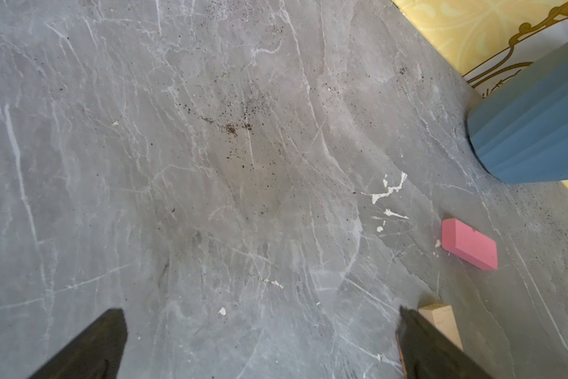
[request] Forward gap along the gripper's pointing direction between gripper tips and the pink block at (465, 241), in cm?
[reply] 15.1 centimetres
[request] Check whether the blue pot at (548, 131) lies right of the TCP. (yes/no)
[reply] Yes
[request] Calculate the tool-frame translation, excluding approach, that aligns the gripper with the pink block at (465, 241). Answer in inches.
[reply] Right 8.0 inches and down 3.8 inches
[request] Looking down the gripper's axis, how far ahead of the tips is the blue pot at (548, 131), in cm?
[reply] 20.0 centimetres
